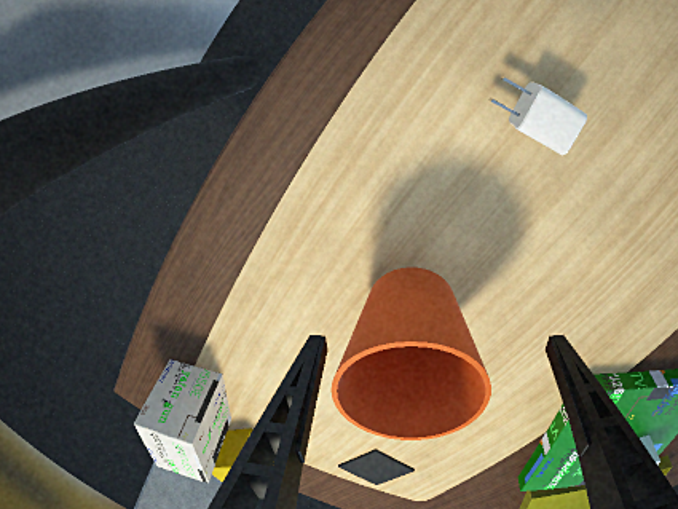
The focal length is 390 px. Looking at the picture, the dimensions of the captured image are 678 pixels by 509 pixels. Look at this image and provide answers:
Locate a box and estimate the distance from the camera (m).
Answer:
(185, 420), 0.284 m

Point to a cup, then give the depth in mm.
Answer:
[410, 375], 245 mm

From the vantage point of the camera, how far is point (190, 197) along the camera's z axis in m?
1.11

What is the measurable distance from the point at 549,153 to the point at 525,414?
240 millimetres

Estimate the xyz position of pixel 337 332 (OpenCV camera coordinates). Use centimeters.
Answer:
(-0.2, 5.7, 28.4)

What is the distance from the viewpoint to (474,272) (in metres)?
0.24

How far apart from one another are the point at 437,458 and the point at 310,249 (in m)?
0.27

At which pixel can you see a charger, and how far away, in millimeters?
(546, 117), 161 millimeters

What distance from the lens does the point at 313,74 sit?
0.20 m

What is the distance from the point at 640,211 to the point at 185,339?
0.36 metres

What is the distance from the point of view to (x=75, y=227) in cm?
125.3

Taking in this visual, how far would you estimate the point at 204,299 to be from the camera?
29.2cm

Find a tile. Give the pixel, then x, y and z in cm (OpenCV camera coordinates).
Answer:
[375,466], at (3.2, 22.6, 37.6)

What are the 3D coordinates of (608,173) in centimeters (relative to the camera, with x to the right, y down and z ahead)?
(15.8, -4.9, 19.0)

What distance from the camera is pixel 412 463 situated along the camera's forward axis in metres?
0.37

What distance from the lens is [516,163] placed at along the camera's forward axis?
0.20 meters

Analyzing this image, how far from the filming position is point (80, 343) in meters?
1.62
